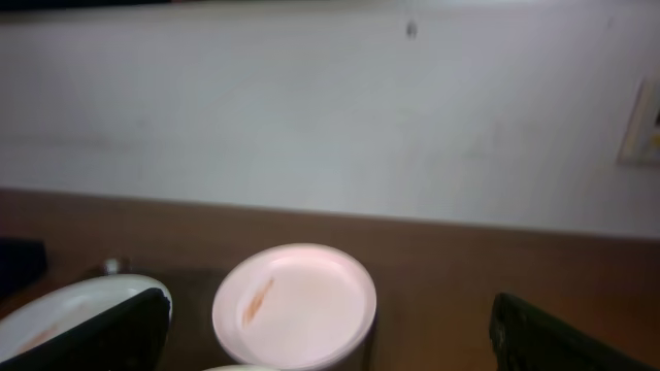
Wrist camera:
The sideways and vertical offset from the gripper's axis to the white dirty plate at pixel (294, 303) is 4.3 cm left and 24.0 cm down.
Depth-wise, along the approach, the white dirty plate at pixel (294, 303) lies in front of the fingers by 24.8 cm.
